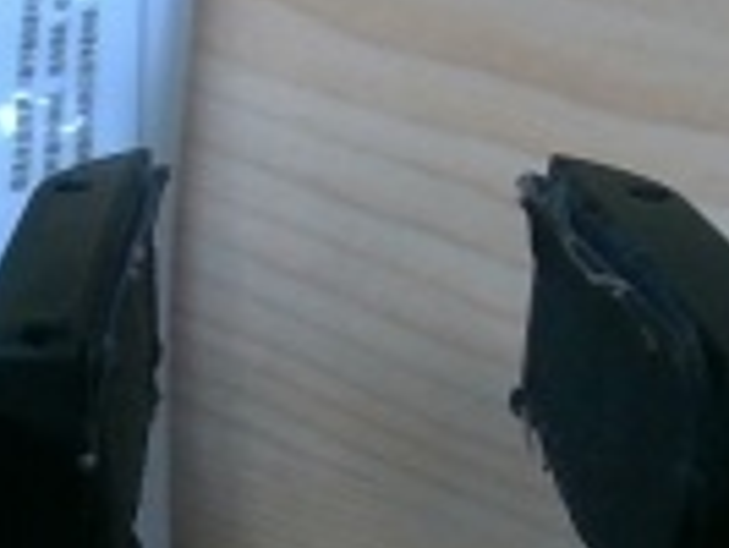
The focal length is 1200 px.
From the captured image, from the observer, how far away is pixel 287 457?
164 mm

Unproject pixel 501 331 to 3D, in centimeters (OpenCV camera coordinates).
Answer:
(1.9, 0.8, 17.3)

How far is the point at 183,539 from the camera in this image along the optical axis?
0.158 m

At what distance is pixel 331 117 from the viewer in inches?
7.25

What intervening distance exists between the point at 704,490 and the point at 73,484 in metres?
0.039

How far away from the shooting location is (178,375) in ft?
0.548

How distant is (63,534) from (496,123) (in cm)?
12.4

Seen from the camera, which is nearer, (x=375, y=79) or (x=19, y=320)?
(x=19, y=320)

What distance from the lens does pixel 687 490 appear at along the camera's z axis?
0.077m

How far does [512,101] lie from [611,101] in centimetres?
1.5

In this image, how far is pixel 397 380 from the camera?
0.554ft

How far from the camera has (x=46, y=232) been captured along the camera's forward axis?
0.088 meters

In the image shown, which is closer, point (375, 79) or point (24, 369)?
point (24, 369)

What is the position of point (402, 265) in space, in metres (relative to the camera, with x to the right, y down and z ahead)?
(0.005, -0.001, 0.176)

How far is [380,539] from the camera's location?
0.160 m

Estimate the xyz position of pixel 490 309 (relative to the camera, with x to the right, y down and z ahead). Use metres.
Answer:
(0.017, 0.005, 0.174)

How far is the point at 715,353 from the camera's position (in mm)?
76

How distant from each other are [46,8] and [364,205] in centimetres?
5.5

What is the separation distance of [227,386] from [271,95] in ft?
0.156
